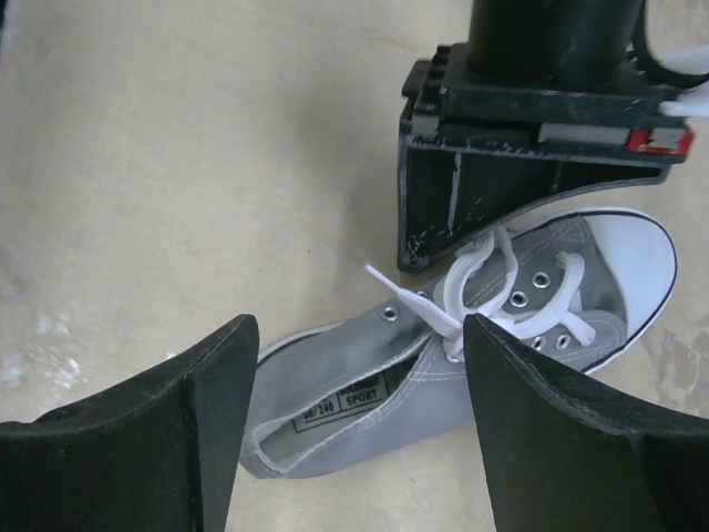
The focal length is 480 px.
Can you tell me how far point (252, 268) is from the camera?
0.810 feet

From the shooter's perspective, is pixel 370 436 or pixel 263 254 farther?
pixel 263 254

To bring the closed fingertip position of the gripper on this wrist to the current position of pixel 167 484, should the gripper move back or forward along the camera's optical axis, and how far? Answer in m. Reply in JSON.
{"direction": "back", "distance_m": 0.068}

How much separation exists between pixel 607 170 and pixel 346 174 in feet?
0.435

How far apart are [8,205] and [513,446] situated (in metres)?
0.242

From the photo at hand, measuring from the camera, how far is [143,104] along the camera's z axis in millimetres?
245

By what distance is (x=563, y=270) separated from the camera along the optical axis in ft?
0.767

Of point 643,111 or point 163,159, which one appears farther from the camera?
point 163,159

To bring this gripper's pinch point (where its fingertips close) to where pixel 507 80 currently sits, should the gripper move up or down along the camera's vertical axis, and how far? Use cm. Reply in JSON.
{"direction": "up", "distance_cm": 8.0}

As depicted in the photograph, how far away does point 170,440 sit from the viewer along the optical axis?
8.2 centimetres

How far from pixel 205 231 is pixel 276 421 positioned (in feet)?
0.363

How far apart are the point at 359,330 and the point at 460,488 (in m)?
0.117

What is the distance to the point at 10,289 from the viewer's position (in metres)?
0.222

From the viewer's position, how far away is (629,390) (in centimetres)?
28.6

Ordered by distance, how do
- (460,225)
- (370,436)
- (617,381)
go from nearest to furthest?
(370,436) → (460,225) → (617,381)

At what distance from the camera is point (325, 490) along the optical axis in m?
0.241

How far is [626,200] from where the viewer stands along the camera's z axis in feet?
0.990

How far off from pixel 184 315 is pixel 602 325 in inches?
8.16

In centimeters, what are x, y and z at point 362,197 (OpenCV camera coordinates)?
(0.5, -3.7, 26.4)

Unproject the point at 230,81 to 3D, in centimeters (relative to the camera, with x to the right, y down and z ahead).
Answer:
(-6.5, -9.8, 25.7)

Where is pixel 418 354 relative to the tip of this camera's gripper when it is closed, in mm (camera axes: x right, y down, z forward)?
(25, 20, 54)

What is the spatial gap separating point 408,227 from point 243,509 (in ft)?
0.516

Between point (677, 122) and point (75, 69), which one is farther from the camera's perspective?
point (75, 69)

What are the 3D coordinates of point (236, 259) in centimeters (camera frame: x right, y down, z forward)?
(-6.0, -0.3, 24.6)

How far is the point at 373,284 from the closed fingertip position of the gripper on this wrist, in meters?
0.111

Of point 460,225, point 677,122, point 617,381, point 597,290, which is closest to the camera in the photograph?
point 677,122

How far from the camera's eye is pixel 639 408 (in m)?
0.076
